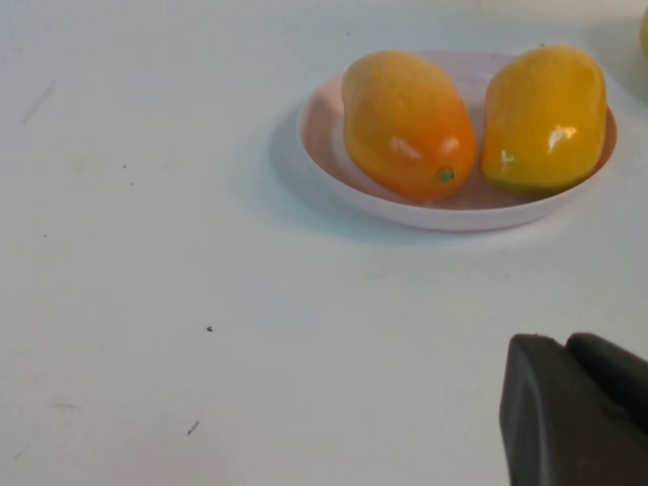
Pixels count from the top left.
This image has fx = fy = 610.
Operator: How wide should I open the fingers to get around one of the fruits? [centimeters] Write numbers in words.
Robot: Seven centimetres.
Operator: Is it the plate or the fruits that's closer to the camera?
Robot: The fruits.
